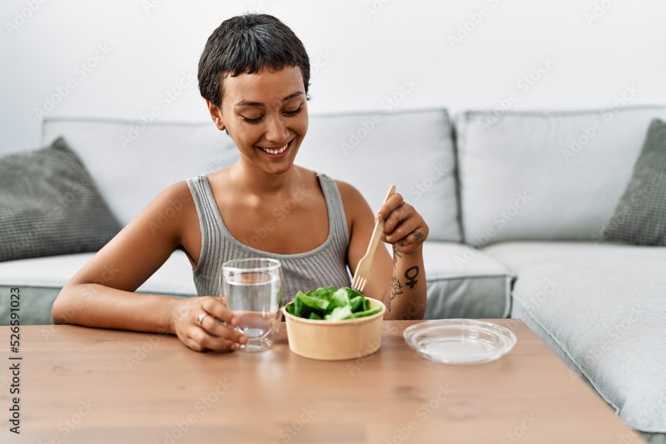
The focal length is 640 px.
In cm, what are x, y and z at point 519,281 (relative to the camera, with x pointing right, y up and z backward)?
(56, -18, -192)

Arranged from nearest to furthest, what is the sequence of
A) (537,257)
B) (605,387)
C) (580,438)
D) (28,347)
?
(580,438) → (28,347) → (605,387) → (537,257)

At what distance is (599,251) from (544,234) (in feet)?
0.87

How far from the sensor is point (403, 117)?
8.27 feet

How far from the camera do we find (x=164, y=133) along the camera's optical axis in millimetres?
2492

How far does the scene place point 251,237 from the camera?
52.9 inches

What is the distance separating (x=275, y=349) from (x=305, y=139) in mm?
1583

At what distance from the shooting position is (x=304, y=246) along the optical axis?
139 centimetres

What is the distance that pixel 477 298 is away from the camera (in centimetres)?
193

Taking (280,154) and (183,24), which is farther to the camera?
(183,24)

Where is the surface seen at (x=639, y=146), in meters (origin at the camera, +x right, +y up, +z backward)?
(1.16, 0.29, -2.40)

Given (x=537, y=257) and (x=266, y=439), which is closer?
(x=266, y=439)

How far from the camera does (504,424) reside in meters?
0.69

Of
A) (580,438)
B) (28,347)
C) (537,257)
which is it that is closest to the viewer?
(580,438)

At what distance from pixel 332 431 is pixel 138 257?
0.67 meters

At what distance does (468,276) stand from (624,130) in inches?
39.6

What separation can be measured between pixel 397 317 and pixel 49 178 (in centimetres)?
161

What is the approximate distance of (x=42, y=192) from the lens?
221 centimetres

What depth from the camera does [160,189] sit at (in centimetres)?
240

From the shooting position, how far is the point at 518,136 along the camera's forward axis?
8.13 feet

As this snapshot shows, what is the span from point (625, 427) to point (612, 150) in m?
1.95

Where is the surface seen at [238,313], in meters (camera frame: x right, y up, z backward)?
(-0.13, -0.13, -0.89)

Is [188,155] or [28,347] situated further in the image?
[188,155]
